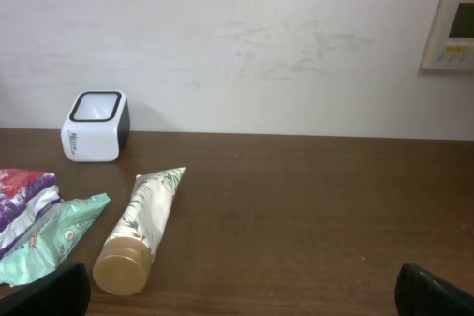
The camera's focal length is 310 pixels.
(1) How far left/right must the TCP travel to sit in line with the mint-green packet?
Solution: left 18.5 centimeters
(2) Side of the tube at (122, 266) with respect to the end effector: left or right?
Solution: left
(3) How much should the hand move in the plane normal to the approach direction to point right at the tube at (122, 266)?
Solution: left 10.5 centimeters; down 12.1 centimeters
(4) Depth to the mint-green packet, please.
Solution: 28.0 centimeters
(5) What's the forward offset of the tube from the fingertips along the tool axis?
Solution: 13.6 centimeters
